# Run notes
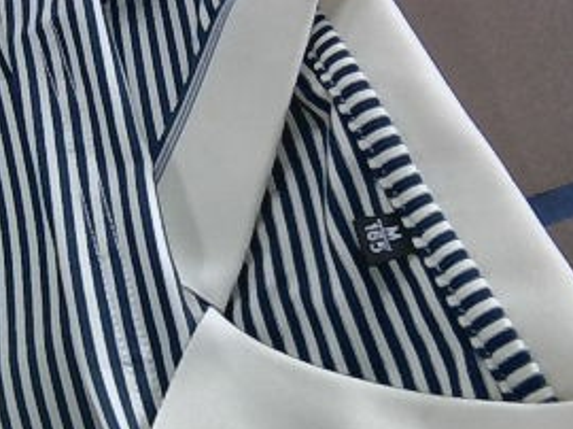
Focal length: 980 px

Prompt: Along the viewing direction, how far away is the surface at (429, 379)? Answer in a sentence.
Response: The surface at (429, 379) is at a depth of 26.1 cm.

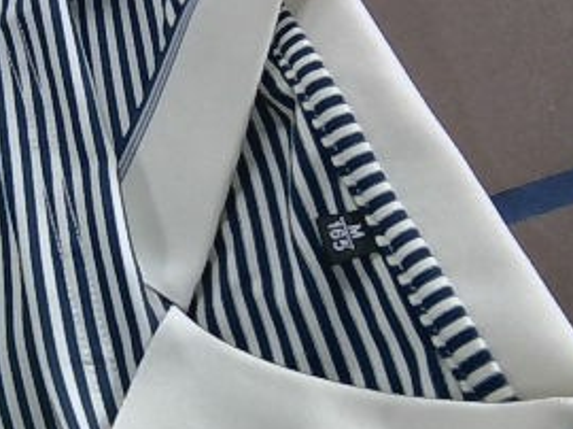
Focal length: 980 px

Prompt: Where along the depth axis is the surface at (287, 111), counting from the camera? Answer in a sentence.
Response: The surface at (287, 111) has a depth from the camera of 30.1 cm.

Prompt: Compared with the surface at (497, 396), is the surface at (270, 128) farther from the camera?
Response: yes

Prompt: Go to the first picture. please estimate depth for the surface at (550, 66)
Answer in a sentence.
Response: Judging by eye, the surface at (550, 66) is 29.5 cm from the camera.

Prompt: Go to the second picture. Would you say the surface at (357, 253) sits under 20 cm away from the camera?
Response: no

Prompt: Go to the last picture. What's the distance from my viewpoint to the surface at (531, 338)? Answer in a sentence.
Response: The camera sees the surface at (531, 338) at a depth of 24.2 cm.

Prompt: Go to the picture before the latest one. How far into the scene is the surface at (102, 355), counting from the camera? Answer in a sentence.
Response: The photo places the surface at (102, 355) at a depth of 27.5 cm.

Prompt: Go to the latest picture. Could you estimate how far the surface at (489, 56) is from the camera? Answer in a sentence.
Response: The surface at (489, 56) has a depth from the camera of 29.7 cm.

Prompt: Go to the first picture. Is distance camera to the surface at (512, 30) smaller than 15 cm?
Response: no

